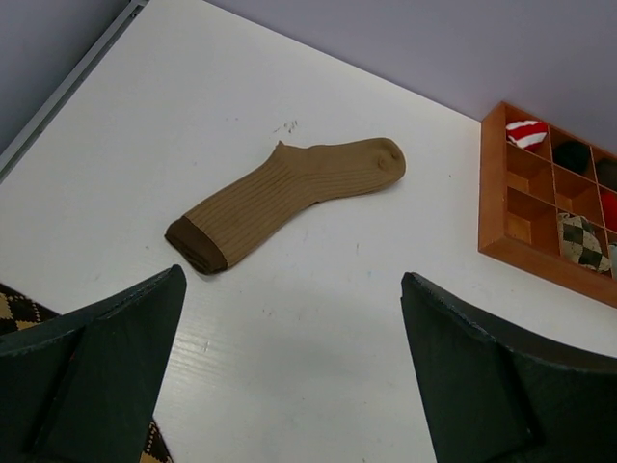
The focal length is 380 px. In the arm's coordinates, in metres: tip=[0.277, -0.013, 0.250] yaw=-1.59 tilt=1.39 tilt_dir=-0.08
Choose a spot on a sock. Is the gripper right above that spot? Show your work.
Sock: pixel (215, 235)
Spot straight below the gripper: (220, 370)
Gap right in the picture ≈ -0.023 m
Gap up in the picture ≈ 0.131 m
Picture right, in the arm's axes = (cos(yaw), sin(yaw)) = (cos(-1.59), sin(-1.59)) = (-0.019, -1.000)
Picture up, in the arm's axes = (-sin(yaw), cos(yaw)) = (1.000, -0.019)
Move = gap right × picture right + gap up × picture up = -0.023 × (-0.019, -1.000) + 0.131 × (1.000, -0.019) = (0.131, 0.021) m
Goal = tip + move = (0.277, -0.013) + (0.131, 0.021) = (0.408, 0.008) m
Distance to move = √(0.131² + 0.021²) = 0.133 m
Lined up (within 0.02 m)? 0.133 ≥ 0.02, so no
